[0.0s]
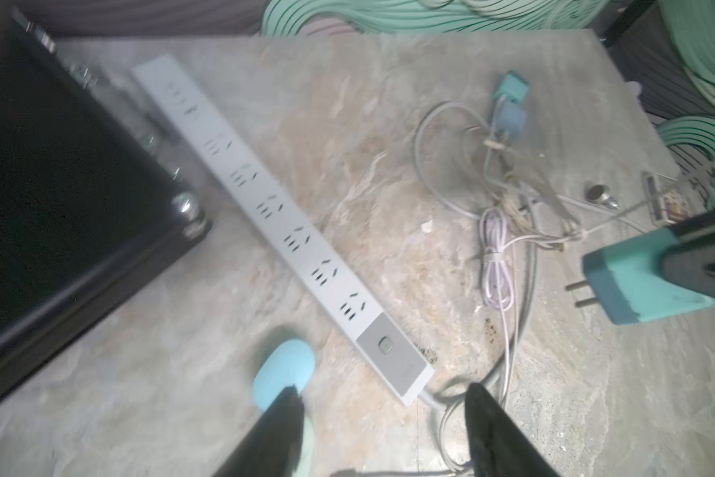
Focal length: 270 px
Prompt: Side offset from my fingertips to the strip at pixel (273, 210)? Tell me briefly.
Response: Probably 11.5cm to the left.

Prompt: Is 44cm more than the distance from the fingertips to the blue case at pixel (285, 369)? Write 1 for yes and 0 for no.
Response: 1

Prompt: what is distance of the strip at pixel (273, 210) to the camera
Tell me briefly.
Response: The strip at pixel (273, 210) sits about 28.9cm away.

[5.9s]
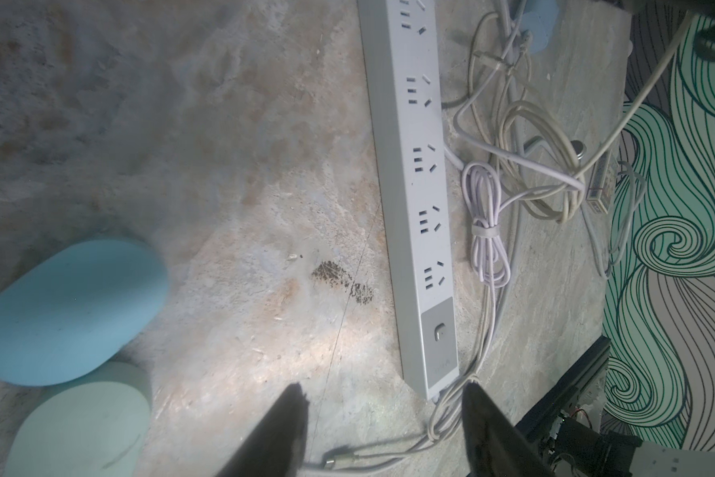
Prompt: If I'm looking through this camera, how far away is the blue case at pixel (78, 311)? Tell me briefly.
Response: 10.9cm from the camera.

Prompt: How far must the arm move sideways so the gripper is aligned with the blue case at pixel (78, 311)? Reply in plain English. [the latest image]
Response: Roughly 12.2cm to the left for the blue case at pixel (78, 311).

